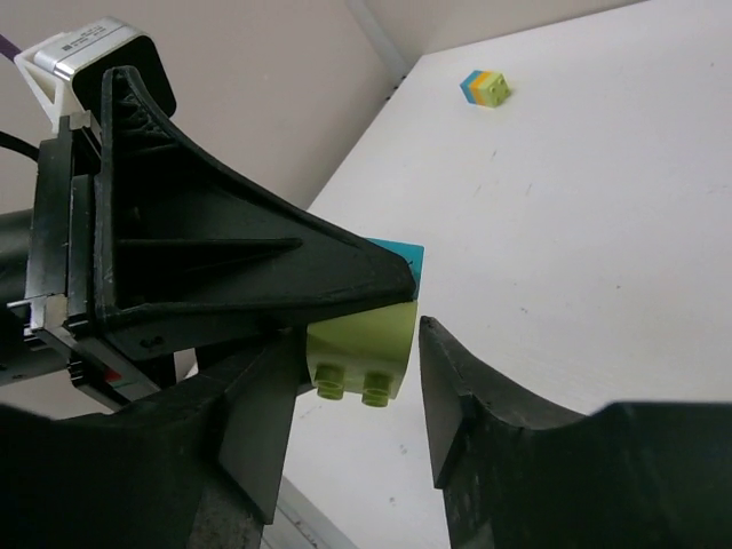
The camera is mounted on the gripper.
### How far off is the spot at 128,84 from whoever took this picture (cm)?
14.7

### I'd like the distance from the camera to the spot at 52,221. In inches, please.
4.9

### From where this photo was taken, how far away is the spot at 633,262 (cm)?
36.5

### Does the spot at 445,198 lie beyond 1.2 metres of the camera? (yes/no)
no

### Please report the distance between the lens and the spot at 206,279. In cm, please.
12.5

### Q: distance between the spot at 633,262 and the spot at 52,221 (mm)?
386

